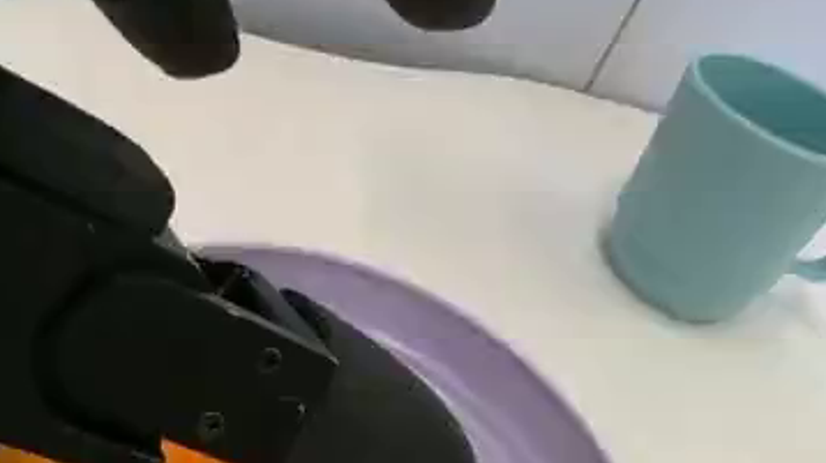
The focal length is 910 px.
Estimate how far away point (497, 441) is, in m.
0.295
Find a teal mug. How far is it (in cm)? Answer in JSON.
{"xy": [755, 157], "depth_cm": 33.8}
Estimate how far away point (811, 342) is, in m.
0.407
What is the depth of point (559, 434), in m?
0.289
